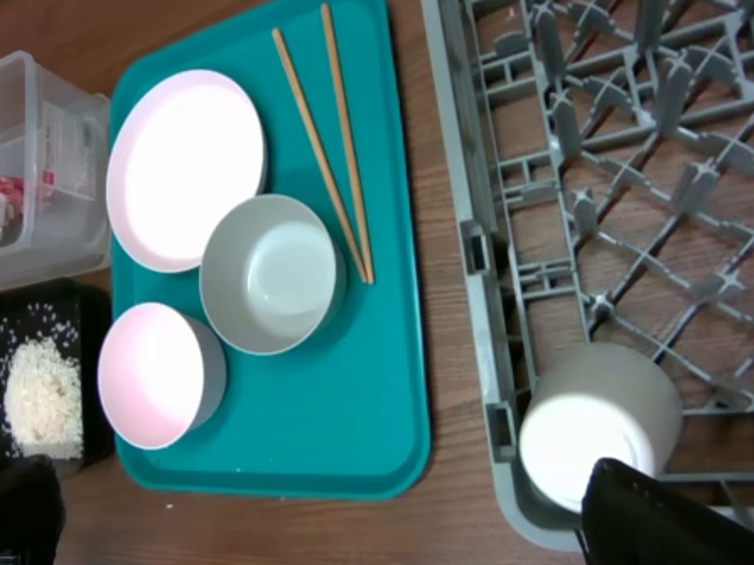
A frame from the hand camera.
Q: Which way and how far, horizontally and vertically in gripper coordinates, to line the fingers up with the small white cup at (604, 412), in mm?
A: right 122, then down 76
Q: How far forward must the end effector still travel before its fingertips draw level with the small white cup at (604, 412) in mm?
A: 121
